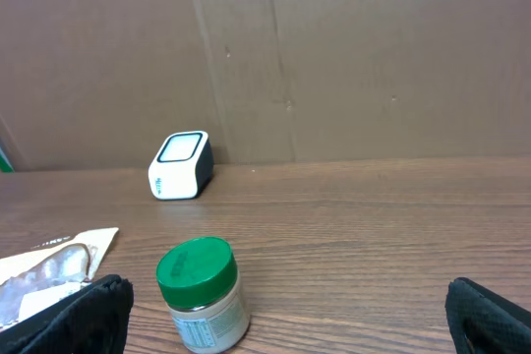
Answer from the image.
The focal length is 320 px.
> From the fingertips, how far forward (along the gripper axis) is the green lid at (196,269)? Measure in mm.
135
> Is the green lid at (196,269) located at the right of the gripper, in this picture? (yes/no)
No.
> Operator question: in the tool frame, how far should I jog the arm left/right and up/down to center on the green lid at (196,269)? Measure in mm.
83 left and 110 down
